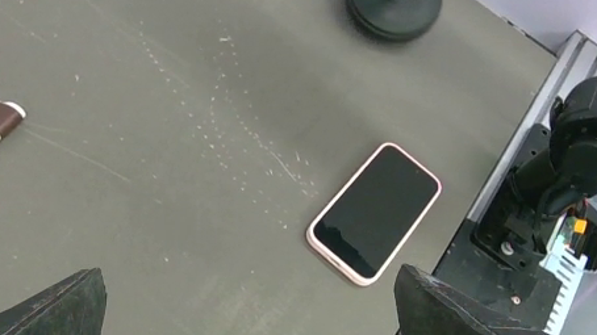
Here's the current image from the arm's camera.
width of the phone near (359, 233) in scene = 7.6 cm.
